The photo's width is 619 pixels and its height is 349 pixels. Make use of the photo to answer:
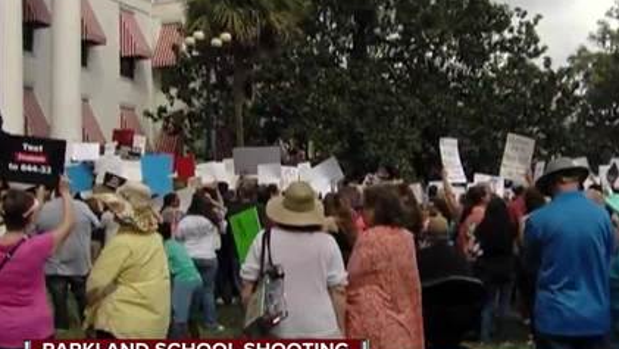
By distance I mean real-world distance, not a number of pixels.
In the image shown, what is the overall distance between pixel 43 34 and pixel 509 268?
87.2ft

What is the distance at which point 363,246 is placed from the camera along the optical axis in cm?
664

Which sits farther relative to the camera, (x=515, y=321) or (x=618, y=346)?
(x=515, y=321)

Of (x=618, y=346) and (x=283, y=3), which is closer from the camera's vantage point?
(x=618, y=346)

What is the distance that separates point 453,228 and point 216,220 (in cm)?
306

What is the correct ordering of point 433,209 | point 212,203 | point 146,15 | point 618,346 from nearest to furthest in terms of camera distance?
point 618,346 → point 433,209 → point 212,203 → point 146,15

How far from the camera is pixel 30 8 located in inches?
1312

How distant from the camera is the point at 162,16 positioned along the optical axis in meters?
42.9

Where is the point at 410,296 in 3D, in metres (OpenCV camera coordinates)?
(0.66, 0.80, 6.71)

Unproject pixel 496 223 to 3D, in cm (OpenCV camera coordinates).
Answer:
(199, 52, 1094)

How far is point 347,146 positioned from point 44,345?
27.6 metres

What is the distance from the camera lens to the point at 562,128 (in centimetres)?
3753

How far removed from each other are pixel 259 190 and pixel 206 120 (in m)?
18.9

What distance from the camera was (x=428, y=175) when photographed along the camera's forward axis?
37068 mm

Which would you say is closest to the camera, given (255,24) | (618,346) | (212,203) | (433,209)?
(618,346)

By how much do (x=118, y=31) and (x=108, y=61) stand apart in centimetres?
151

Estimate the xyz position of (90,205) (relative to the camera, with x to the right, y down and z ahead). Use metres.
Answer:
(-2.81, 0.40, 13.25)

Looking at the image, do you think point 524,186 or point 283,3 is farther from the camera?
point 283,3

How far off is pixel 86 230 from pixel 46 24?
23884mm

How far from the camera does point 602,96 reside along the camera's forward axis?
5887cm

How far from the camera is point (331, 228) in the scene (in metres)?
8.54

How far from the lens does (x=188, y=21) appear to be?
29991mm

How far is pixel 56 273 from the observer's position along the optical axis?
11.4m
